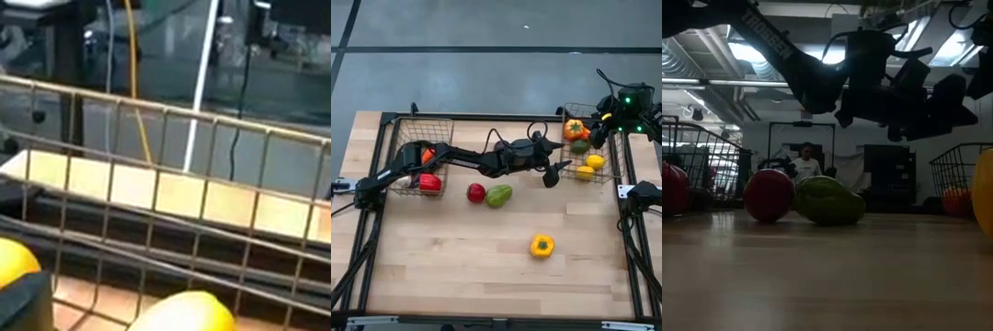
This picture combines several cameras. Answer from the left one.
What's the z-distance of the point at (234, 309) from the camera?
361 mm

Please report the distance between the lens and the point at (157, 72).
2883 mm

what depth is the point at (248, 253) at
382 mm

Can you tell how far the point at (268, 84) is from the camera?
2505 mm

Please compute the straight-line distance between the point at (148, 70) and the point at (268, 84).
649 mm

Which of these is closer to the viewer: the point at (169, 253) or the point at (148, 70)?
the point at (169, 253)

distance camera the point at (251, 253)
415 mm

